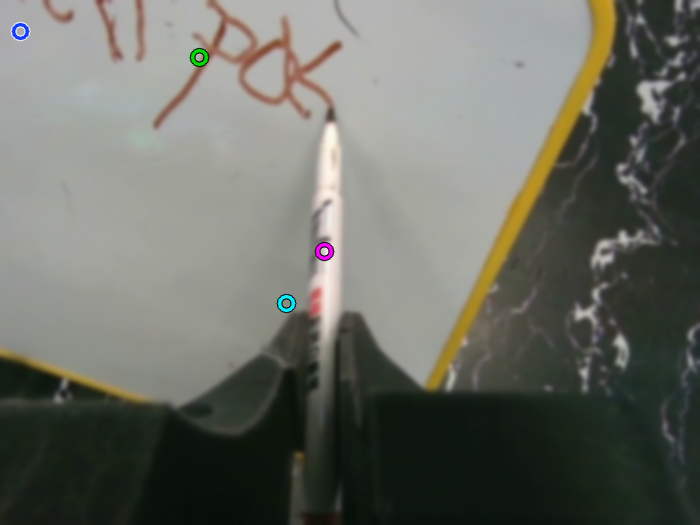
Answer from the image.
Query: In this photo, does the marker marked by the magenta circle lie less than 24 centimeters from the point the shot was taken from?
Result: yes
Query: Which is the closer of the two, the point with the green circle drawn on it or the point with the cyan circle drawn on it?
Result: point with the green circle drawn on it
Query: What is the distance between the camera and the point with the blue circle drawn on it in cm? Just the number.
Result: 17.7
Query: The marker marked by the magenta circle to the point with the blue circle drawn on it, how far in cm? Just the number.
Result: 14.6
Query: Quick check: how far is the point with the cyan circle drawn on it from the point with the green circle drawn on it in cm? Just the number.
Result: 10.9
